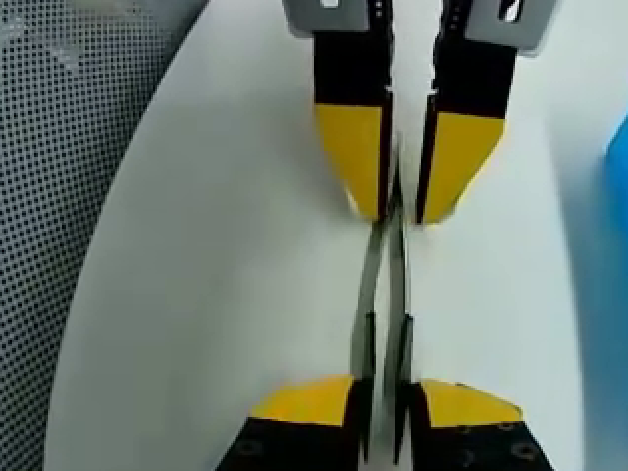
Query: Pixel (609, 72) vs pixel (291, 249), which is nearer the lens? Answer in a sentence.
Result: It looks like pixel (291, 249) is nearer.
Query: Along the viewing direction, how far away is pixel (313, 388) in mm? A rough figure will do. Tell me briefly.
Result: 104 millimetres.
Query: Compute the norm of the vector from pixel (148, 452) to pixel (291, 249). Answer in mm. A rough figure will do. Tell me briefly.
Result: approx 90 millimetres
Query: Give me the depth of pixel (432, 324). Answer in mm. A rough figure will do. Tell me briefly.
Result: Maybe 134 millimetres.
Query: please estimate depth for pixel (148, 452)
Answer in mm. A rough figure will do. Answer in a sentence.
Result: It's roughly 122 millimetres from the lens.
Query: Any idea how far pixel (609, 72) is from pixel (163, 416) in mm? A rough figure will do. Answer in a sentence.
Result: It's about 268 millimetres.
